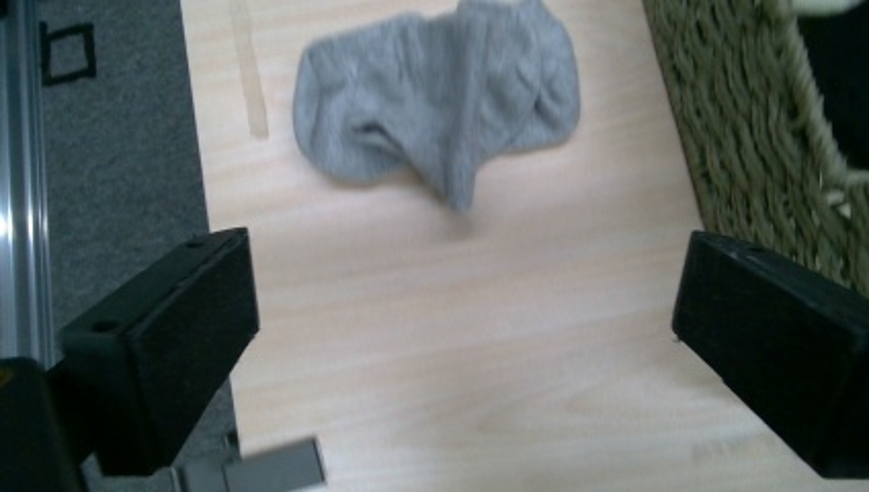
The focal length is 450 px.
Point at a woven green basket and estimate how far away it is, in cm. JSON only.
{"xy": [738, 124], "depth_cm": 18.3}
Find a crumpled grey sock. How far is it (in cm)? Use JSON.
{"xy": [441, 97], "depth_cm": 22.0}
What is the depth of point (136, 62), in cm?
91.6
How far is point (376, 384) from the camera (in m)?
0.211
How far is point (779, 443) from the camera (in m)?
0.205
